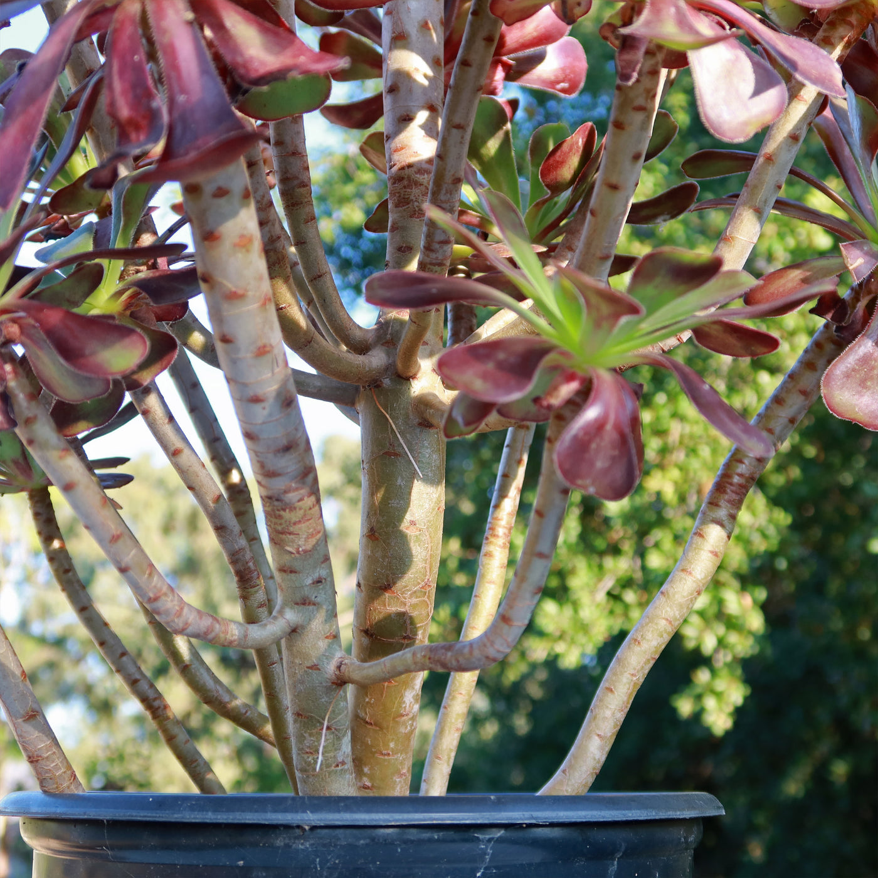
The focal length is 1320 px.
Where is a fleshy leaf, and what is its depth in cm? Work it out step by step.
Position in the image: (428, 291)
Opposite edges: (364, 287), (508, 298)
Apparent size = sqrt((508 - 364)^2 + (298 - 287)^2) = 144 px
True size ≈ 5.4 cm
Distance = focal length * true size / apparent size = 1320 * 5.4 / 144 = 49.5 cm
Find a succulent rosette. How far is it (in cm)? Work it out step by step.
Position in the image: (590, 345)
Opposite edges: (369, 300), (769, 352)
Apparent size = sqrt((769 - 369)^2 + (352 - 300)^2) = 403 px
True size ≈ 14.9 cm
Distance = focal length * true size / apparent size = 1320 * 14.9 / 403 = 48.8 cm
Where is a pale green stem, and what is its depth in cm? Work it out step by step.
Position in the image: (274, 463)
Opposite edges: (217, 174), (340, 793)
Apparent size = sqrt((340 - 217)^2 + (793 - 174)^2) = 631 px
True size ≈ 25.9 cm
Distance = focal length * true size / apparent size = 1320 * 25.9 / 631 = 54.2 cm
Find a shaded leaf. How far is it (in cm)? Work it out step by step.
Position in the image: (713, 406)
Opposite edges: (639, 354), (769, 456)
Apparent size = sqrt((769 - 639)^2 + (456 - 354)^2) = 165 px
True size ≈ 6.2 cm
Distance = focal length * true size / apparent size = 1320 * 6.2 / 165 = 49.6 cm
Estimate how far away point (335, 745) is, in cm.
62.0
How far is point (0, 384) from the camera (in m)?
0.518
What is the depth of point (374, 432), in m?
0.708
